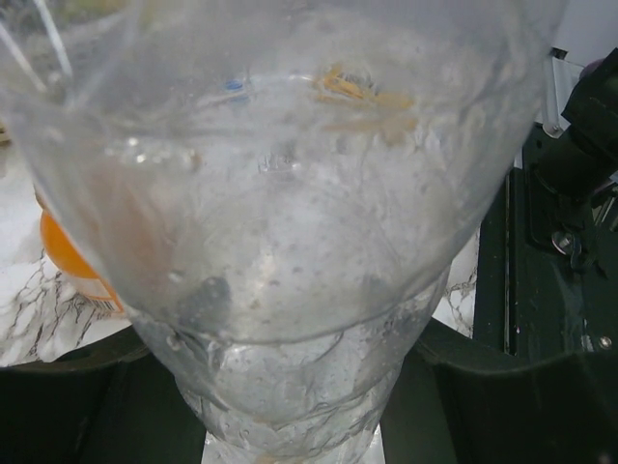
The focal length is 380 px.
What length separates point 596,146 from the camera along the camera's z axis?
1.143 ft

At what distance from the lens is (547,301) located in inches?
13.38

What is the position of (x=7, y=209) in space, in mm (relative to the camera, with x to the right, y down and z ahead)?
(-247, -22, 304)

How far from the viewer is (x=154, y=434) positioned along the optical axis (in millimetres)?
79

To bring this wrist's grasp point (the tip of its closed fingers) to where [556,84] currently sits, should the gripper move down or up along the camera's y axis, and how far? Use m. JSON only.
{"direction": "up", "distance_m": 0.240}

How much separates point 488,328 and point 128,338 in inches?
12.08

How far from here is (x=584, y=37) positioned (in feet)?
1.871

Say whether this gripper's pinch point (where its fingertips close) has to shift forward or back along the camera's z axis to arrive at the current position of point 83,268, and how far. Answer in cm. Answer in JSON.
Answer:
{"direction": "forward", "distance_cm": 6.9}

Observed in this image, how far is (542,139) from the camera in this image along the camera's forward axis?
0.461 m

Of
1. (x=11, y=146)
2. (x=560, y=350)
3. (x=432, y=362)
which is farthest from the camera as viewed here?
(x=11, y=146)

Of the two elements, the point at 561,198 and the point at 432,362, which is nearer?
the point at 432,362

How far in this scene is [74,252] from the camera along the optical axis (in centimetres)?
21.2

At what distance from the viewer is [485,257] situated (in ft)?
1.183

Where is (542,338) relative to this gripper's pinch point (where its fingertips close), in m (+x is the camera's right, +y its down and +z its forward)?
(0.202, 0.068, 0.169)

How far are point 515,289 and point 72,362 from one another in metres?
0.359

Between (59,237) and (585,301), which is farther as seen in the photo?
(585,301)

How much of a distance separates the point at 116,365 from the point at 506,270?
0.368m

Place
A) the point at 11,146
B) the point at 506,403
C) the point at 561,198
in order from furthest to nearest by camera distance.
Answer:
1. the point at 561,198
2. the point at 11,146
3. the point at 506,403

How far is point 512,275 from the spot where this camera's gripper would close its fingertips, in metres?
0.285

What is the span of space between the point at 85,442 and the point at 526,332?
0.344 metres

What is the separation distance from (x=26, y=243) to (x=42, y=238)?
10.4 centimetres

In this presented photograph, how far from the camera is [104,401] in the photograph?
0.198 ft

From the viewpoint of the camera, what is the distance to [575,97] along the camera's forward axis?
341mm

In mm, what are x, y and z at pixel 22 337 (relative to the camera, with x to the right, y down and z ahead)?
(-196, 68, 253)

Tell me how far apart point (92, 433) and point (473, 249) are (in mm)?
352

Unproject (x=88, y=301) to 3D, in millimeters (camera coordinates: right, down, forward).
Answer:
(-163, 47, 274)

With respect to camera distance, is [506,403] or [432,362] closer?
[506,403]
